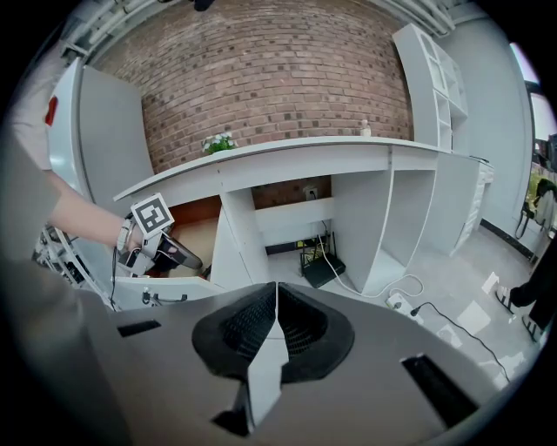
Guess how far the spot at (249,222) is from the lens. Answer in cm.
It's roughly 58.2 cm from the lens.
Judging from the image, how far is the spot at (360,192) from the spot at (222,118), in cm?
Roughly 87.7 cm in a straight line.
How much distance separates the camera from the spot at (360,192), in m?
Looks like 0.512 m.
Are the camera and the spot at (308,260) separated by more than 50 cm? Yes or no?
yes
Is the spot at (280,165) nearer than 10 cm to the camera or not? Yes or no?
no
